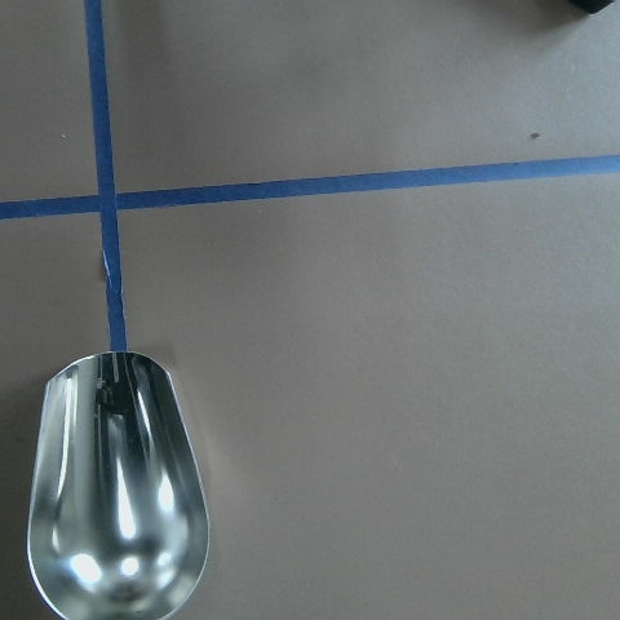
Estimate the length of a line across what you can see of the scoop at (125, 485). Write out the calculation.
Real size ≈ 9.3 cm
Endpoints: (32, 485), (200, 485)
Size in pixels = 200 - 32 = 168 px
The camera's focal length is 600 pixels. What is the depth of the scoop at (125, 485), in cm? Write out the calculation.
Depth = focal length * real size / size in pixels = 600 * 9.3 / 168 = 33.2 cm
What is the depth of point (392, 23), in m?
0.36
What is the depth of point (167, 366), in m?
0.36
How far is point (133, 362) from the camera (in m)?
0.35
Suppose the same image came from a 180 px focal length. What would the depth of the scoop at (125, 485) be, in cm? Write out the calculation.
Depth = focal length * real size / size in pixels = 180 * 9.3 / 168 = 10.0 cm
